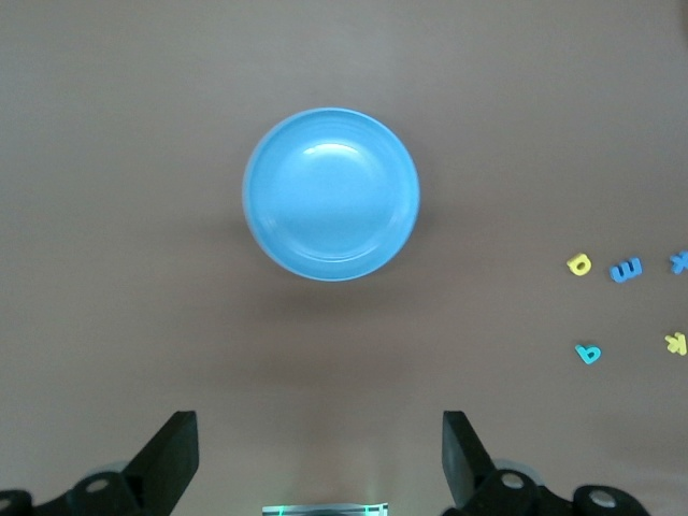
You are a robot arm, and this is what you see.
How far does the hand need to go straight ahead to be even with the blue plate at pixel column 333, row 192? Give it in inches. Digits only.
13.3
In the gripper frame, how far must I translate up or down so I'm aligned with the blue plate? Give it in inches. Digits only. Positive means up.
4.5
